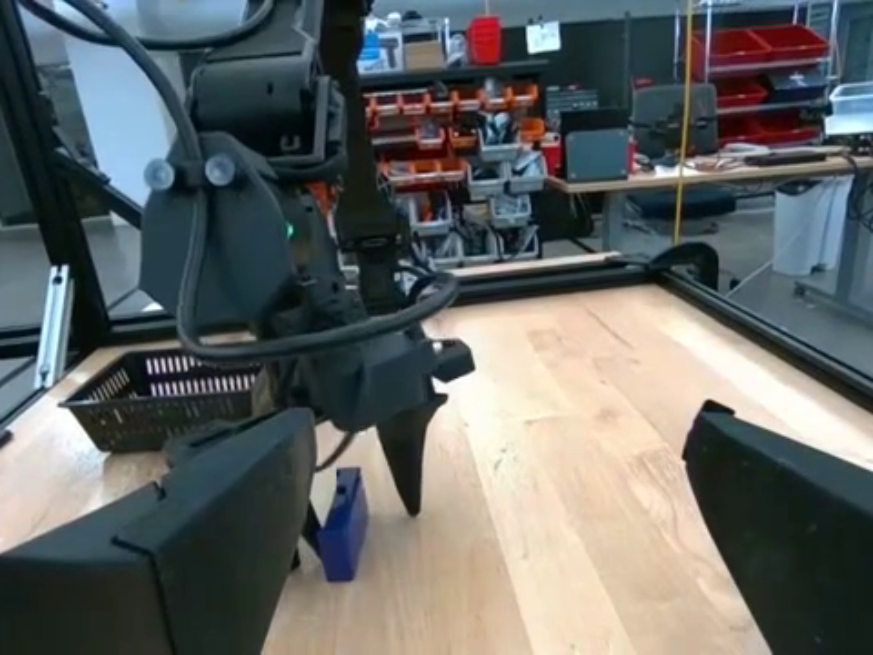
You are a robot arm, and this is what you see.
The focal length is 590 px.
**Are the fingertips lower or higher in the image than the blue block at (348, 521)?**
higher

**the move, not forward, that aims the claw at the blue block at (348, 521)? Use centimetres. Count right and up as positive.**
-6.4, -16.2

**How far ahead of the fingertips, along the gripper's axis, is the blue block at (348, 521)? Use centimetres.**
17.7

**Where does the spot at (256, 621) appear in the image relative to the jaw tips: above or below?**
below

